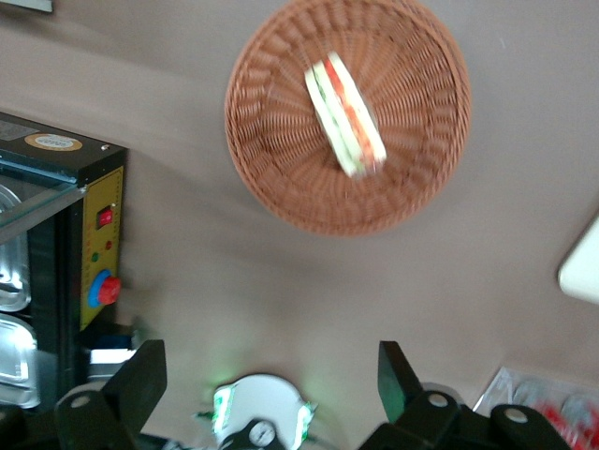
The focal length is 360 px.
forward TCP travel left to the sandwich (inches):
10.2
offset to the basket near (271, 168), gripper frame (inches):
left by 1.1, up by 3.1 and forward by 14.1
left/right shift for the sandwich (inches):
right by 2.4
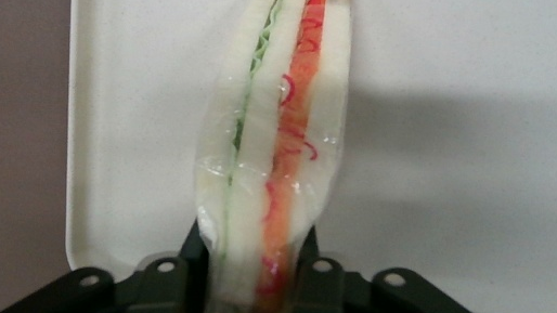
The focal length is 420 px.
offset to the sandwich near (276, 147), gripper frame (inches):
right by 0.3, up by 1.6 and back by 0.9
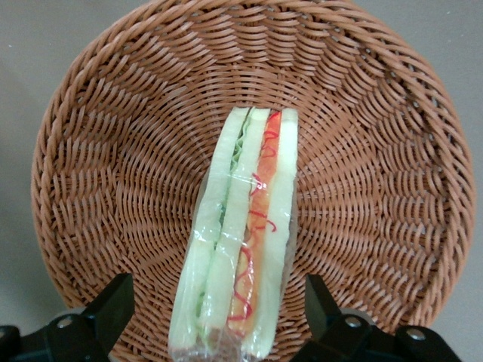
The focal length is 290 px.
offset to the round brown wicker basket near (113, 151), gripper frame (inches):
left by 3.6, up by 2.6 and forward by 3.3
